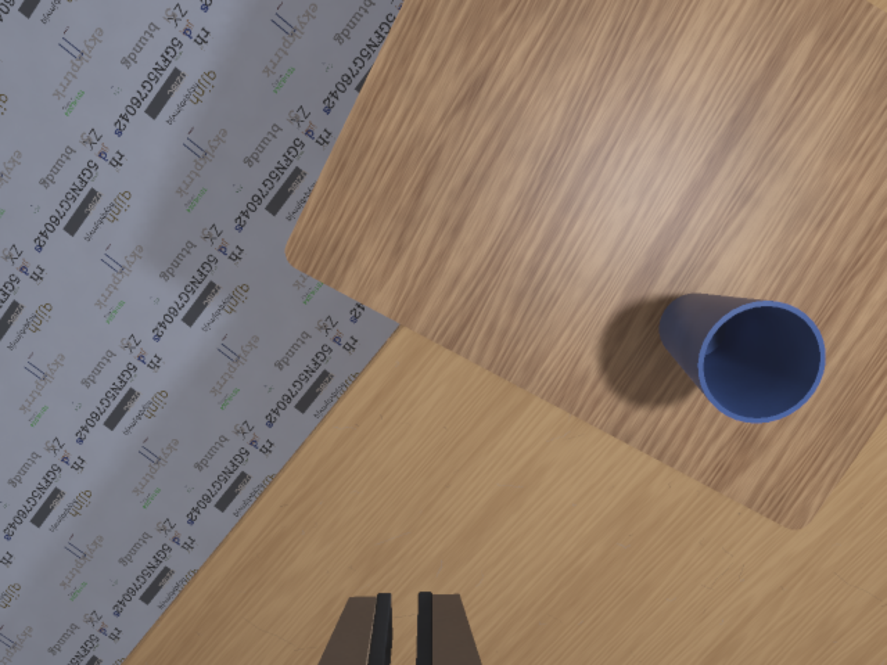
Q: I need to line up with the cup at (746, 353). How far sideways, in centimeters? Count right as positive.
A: 21.5
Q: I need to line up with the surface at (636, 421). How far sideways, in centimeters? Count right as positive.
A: 15.7
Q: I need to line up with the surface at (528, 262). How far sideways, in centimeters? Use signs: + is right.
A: 7.4
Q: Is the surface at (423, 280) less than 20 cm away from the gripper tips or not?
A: no
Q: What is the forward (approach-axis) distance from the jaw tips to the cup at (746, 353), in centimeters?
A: 33.7
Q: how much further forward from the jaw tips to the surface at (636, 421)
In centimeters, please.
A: 38.0
